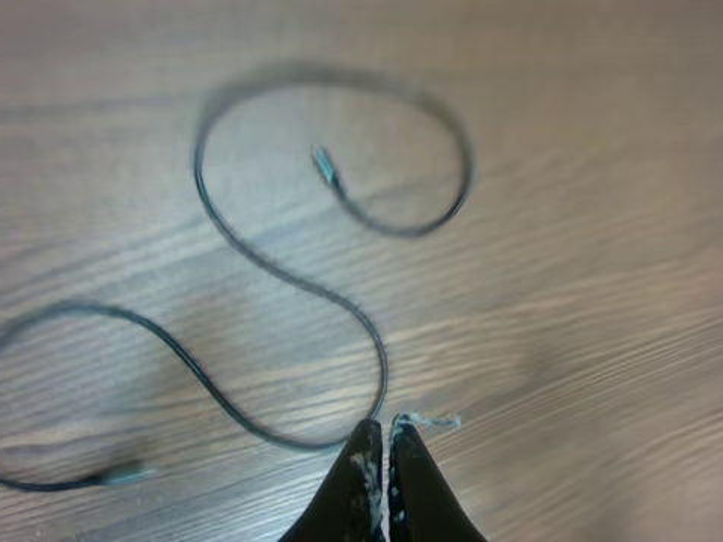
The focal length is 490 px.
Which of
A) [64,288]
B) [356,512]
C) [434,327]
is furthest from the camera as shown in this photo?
[434,327]

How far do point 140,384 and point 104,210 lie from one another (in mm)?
123

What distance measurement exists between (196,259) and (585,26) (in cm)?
42.3

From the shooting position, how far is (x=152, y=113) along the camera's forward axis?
1.171 ft

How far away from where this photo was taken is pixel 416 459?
7.3cm

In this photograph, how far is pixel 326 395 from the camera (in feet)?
1.23

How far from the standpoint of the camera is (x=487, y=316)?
0.42 meters

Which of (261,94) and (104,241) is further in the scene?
(261,94)

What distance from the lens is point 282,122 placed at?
38.1cm

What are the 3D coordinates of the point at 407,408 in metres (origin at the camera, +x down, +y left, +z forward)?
(0.111, -0.037, 0.392)

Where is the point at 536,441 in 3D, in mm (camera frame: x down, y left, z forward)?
(151, -155, 421)

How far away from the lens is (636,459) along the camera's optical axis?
1.472 ft

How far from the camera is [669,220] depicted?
47.8 cm

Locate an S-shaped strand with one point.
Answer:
[196,157]

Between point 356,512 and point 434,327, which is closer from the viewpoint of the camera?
point 356,512

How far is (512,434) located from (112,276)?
0.34 metres

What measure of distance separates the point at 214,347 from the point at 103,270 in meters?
0.09

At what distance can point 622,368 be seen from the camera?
45.1 centimetres
